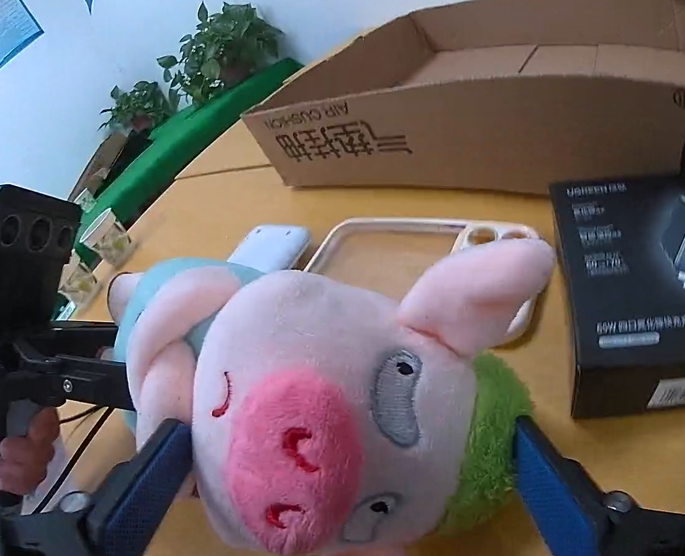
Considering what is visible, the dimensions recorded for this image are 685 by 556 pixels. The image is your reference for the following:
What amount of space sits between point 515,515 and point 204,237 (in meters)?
0.39

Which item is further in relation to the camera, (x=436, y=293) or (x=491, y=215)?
(x=491, y=215)

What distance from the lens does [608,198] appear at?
13.5 centimetres

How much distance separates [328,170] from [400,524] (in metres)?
0.28

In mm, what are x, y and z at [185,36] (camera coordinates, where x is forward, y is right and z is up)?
(1118, -573, 909)

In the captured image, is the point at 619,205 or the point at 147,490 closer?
the point at 147,490

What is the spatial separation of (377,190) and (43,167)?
7.861ft

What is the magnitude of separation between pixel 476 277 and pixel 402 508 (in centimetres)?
6.5

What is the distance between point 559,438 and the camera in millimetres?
123

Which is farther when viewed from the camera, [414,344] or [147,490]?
[414,344]

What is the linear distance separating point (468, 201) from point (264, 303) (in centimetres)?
18.7

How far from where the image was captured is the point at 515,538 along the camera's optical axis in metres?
0.11

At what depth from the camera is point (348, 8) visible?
37.73 inches

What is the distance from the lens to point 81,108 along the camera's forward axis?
1.76 metres

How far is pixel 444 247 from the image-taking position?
0.722ft

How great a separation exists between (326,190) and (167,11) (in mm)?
1686

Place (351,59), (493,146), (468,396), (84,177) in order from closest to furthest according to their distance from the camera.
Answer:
(468,396) < (493,146) < (351,59) < (84,177)

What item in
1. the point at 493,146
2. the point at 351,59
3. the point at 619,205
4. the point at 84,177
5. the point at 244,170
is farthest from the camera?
the point at 84,177

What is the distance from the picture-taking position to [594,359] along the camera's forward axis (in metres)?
0.10

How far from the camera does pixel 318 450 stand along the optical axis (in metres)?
0.08

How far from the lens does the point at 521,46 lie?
0.39 m

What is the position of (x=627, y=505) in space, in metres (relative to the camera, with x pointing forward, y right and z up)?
(0.053, 0.062, -0.047)

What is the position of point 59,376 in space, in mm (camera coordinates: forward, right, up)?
(121, -117, -38)
